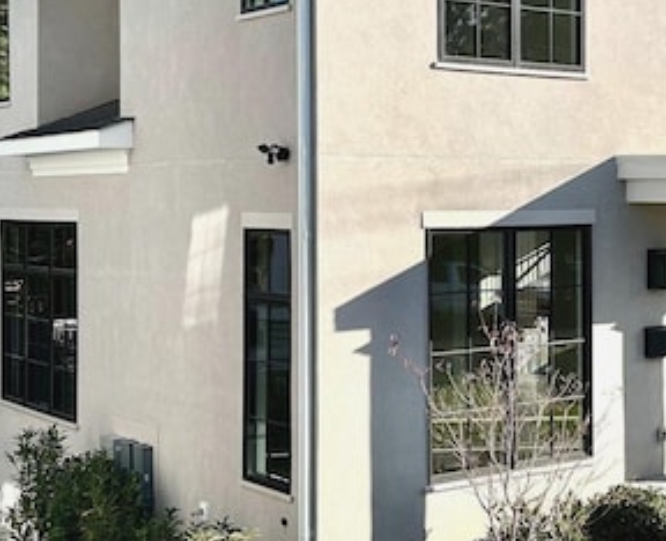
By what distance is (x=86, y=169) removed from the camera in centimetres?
1344

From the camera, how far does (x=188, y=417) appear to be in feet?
38.1

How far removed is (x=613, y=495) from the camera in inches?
433

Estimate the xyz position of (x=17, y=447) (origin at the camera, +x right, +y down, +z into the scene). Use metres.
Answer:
(-3.74, 2.09, 14.81)

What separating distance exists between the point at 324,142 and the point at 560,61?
275 cm

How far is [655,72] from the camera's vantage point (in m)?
11.9

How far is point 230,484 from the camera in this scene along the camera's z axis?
35.9 feet

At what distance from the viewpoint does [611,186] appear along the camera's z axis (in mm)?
11576

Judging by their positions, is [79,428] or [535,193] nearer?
[535,193]

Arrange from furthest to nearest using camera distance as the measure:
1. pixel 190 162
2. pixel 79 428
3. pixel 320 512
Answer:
pixel 79 428 → pixel 190 162 → pixel 320 512

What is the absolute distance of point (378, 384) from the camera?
10115 mm

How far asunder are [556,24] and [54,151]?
551cm

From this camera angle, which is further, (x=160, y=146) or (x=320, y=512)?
(x=160, y=146)

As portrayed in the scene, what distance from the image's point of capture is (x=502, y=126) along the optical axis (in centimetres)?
1077

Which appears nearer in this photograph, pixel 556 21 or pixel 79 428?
pixel 556 21

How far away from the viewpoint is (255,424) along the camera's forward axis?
10.6 metres

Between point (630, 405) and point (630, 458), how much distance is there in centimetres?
52

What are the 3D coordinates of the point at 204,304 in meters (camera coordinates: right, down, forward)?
(-1.18, 0.30, 11.33)

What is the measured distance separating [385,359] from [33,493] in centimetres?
477

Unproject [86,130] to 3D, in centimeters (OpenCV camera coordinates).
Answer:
(-253, -145, 1267)

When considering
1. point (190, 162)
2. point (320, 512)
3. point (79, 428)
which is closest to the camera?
point (320, 512)

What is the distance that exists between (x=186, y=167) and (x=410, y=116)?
2.50m

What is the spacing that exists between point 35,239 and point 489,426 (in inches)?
266
